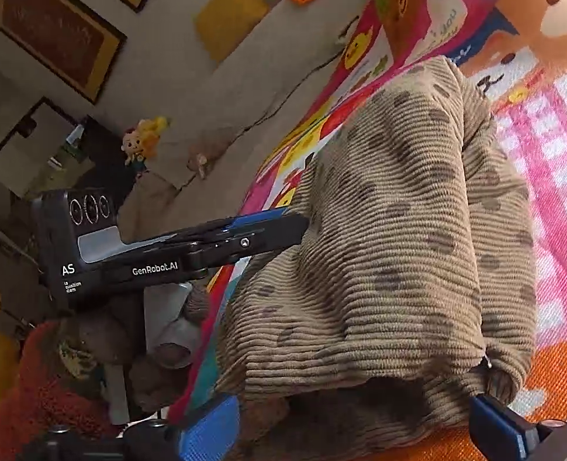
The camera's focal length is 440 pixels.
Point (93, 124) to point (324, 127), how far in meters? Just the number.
2.45
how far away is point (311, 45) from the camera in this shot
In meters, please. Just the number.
1.30
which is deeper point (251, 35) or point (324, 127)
point (251, 35)
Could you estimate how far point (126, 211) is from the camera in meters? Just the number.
2.26
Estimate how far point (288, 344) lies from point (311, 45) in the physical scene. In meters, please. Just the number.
1.32
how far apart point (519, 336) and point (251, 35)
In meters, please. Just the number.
1.51
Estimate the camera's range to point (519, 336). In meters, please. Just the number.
0.15
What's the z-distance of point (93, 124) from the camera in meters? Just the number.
2.59
